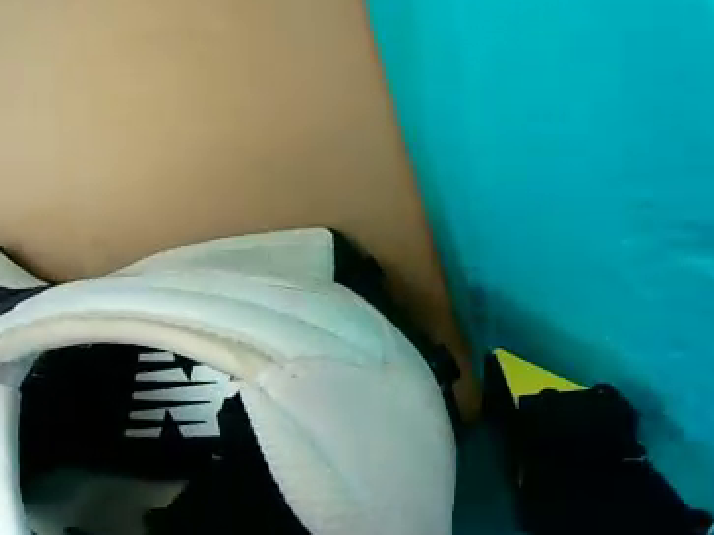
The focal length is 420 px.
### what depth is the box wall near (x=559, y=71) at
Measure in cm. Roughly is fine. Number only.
6

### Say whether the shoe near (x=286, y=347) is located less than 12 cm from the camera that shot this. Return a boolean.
True

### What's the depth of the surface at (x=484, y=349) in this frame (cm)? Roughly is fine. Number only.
15

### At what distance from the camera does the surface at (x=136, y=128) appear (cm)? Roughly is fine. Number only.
14

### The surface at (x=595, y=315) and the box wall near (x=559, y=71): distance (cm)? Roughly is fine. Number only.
5

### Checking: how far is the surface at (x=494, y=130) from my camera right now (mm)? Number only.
91

